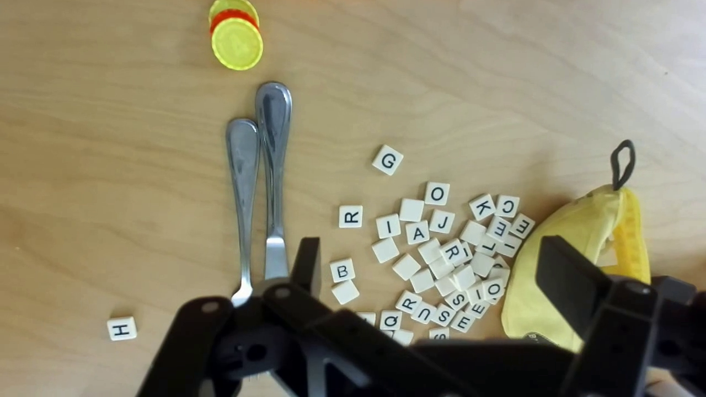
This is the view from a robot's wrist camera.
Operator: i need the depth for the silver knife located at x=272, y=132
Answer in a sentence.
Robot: From where the picture was taken, the silver knife located at x=272, y=132 is about 29.6 centimetres away.
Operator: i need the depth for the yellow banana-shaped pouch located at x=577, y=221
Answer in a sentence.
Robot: From where the picture was taken, the yellow banana-shaped pouch located at x=577, y=221 is about 32.5 centimetres away.
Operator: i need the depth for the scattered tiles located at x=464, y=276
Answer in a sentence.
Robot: From where the picture was taken, the scattered tiles located at x=464, y=276 is about 35.4 centimetres away.
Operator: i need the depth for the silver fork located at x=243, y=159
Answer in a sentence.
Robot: From where the picture was taken, the silver fork located at x=243, y=159 is about 30.0 centimetres away.
